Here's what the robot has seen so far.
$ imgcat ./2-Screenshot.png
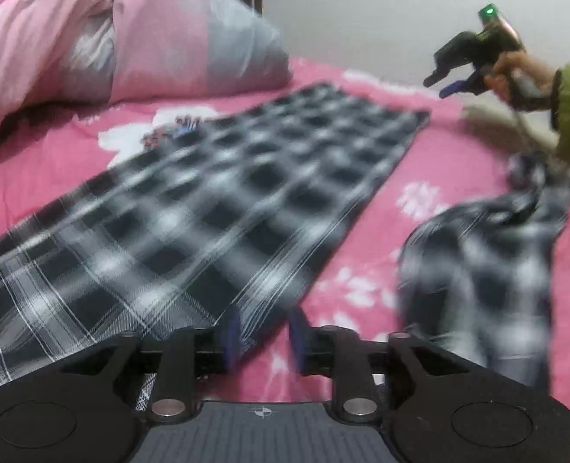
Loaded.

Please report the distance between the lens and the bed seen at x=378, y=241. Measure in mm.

231mm

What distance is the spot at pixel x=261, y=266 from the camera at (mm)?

197mm

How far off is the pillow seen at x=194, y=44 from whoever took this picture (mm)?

446mm

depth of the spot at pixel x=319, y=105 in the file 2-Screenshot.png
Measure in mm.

482mm

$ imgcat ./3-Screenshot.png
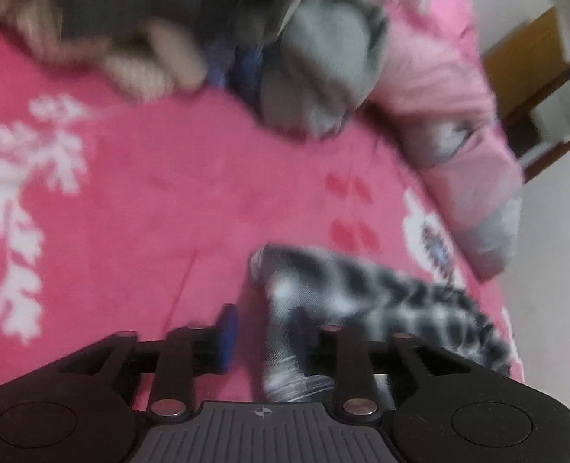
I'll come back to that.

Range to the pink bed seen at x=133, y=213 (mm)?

172mm

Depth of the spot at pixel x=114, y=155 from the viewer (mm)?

182mm

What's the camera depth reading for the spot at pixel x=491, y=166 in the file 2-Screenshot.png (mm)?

362mm

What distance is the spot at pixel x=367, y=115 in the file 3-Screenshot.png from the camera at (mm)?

650mm

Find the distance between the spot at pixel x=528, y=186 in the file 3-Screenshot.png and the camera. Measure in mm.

1708mm

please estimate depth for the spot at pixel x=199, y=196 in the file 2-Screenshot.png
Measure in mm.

267mm

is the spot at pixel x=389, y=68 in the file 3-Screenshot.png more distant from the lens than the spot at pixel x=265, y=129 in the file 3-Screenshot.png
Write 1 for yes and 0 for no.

1

